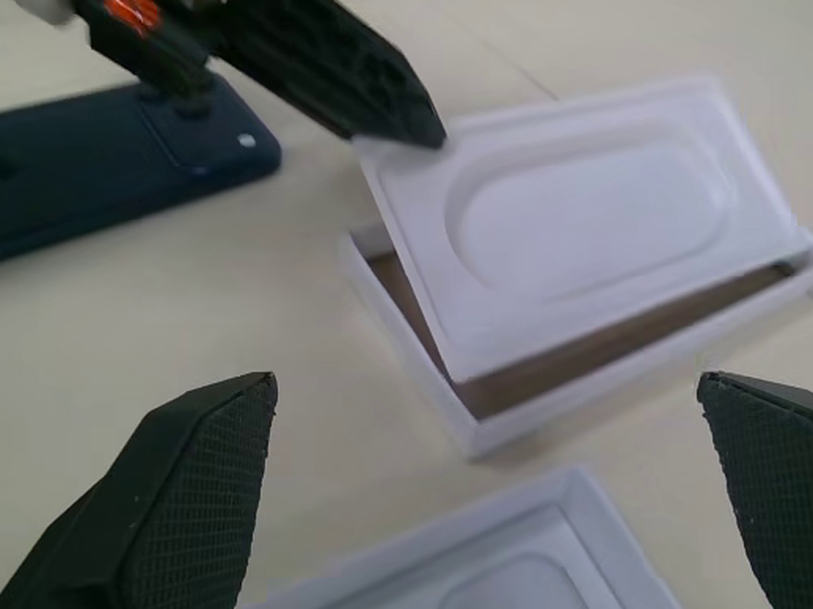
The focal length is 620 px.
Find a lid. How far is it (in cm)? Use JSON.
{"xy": [562, 218], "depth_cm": 21.2}
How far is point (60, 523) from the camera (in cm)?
6.2
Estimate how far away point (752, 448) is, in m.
0.086
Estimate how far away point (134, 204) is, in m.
0.230
